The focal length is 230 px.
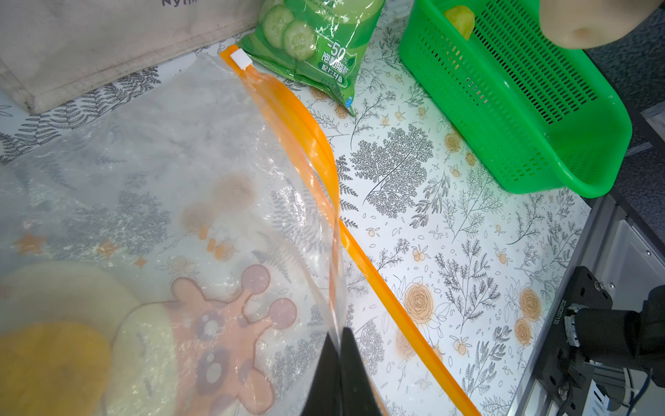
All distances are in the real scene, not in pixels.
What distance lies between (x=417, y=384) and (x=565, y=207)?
402 millimetres

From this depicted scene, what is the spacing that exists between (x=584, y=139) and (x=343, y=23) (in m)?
0.437

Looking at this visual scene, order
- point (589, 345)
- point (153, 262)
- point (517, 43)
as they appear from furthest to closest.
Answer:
point (517, 43) → point (589, 345) → point (153, 262)

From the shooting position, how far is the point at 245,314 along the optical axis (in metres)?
0.217

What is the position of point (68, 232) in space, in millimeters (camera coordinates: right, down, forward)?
(-224, 20, 195)

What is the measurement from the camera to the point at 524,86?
0.448m

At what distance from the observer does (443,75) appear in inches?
13.37

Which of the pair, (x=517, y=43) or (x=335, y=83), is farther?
(x=517, y=43)

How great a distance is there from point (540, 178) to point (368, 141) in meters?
0.235

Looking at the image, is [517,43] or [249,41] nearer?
[249,41]

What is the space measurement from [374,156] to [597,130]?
0.385m

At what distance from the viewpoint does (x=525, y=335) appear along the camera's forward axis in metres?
0.307

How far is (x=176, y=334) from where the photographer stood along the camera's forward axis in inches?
7.78

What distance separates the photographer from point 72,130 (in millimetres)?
217

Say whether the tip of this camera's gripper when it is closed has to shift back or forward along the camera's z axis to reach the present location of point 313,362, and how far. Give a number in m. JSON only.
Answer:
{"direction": "forward", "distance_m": 0.127}

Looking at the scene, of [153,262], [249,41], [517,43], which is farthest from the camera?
[517,43]

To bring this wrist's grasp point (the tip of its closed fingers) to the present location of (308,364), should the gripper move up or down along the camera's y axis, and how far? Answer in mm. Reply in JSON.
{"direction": "down", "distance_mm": 89}

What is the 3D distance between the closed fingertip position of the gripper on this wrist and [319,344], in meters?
0.155

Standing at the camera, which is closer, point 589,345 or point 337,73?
point 337,73

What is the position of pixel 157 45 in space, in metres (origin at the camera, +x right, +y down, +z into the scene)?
(-0.192, -0.162, 0.251)

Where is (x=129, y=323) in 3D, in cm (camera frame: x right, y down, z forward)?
(-17.0, 9.0, 19.2)

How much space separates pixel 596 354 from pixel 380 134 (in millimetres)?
382

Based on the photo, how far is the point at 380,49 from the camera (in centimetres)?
38.4

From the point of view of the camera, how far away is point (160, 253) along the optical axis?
0.698 feet

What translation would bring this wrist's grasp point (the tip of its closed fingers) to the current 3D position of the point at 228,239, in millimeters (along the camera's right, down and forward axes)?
(-106, -20, 136)

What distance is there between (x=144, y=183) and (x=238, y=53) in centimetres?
17.0

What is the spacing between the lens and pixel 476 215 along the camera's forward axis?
0.343m
